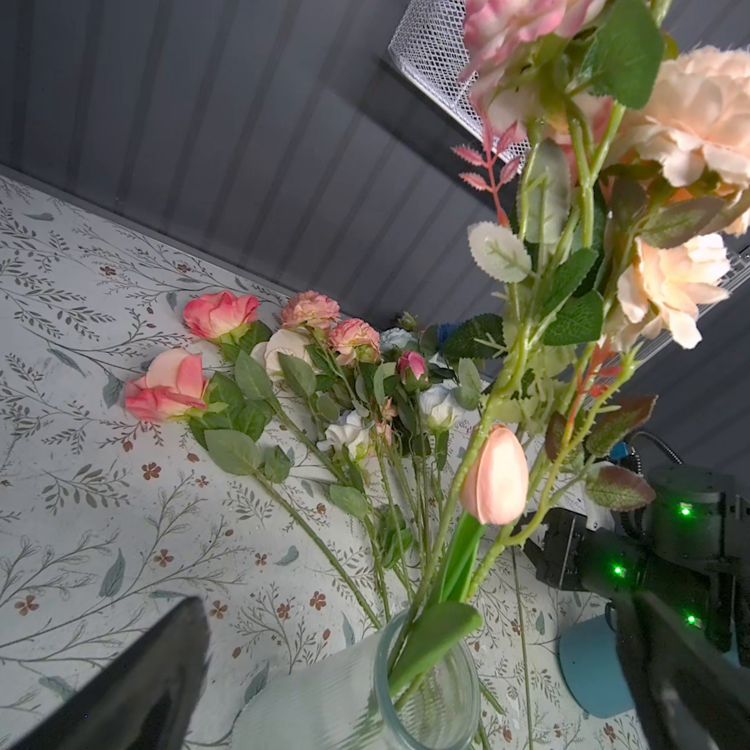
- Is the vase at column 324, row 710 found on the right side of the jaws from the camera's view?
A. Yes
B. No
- B.
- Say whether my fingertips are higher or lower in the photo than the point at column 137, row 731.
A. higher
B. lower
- A.
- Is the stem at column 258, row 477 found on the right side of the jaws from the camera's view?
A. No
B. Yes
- A.
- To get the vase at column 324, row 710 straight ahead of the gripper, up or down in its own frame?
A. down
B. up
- A.
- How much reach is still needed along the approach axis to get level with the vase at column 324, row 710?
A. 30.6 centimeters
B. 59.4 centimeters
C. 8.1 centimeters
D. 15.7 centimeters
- C.
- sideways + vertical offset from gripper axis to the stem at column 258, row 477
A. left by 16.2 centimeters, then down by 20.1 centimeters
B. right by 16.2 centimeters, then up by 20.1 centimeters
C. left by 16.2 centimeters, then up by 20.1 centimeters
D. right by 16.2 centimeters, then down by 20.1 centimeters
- A.
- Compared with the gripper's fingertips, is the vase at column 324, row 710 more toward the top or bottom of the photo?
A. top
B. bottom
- B.
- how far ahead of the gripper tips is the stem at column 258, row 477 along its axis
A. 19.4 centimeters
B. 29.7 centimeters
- B.
